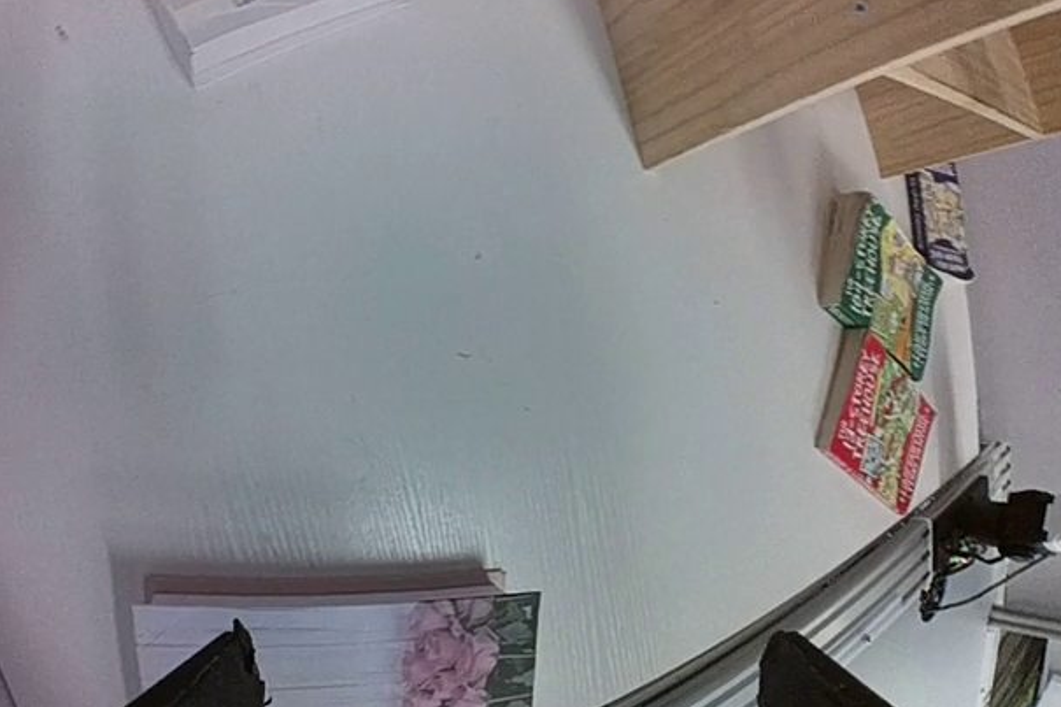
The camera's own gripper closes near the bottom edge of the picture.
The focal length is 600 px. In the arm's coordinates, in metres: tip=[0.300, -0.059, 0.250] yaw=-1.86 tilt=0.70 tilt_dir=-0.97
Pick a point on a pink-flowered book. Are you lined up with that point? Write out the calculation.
Pink-flowered book: at (397, 700)
Spot straight below the gripper: (304, 497)
Gap right in the image ≈ 0.039 m
Gap up in the image ≈ -0.109 m
Image right, in the arm's axes = (cos(yaw), sin(yaw)) = (cos(-1.86), sin(-1.86)) = (-0.285, -0.958)
Image up, in the arm's axes = (-sin(yaw), cos(yaw)) = (0.958, -0.285)
Move = gap right × image right + gap up × image up = 0.039 × (-0.285, -0.958) + (-0.109) × (0.958, -0.285) = (-0.116, -0.006) m
Goal = tip + move = (0.300, -0.059) + (-0.116, -0.006) = (0.184, -0.065) m
Distance to move = √((-0.116)² + (-0.006)²) = 0.116 m
Lined up (within 0.02 m)? 0.116 ≥ 0.02, so no
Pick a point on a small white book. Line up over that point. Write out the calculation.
Small white book: at (228, 13)
Spot straight below the gripper: (304, 497)
Gap right in the image ≈ -0.070 m
Gap up in the image ≈ 0.257 m
Image right, in the arm's axes = (cos(yaw), sin(yaw)) = (cos(-1.86), sin(-1.86)) = (-0.285, -0.958)
Image up, in the arm's axes = (-sin(yaw), cos(yaw)) = (0.958, -0.285)
Move = gap right × image right + gap up × image up = -0.070 × (-0.285, -0.958) + 0.257 × (0.958, -0.285) = (0.266, -0.006) m
Goal = tip + move = (0.300, -0.059) + (0.266, -0.006) = (0.566, -0.065) m
Distance to move = √(0.266² + (-0.006)²) = 0.266 m
Lined up to begin with (within 0.02 m)? 0.266 ≥ 0.02, so no
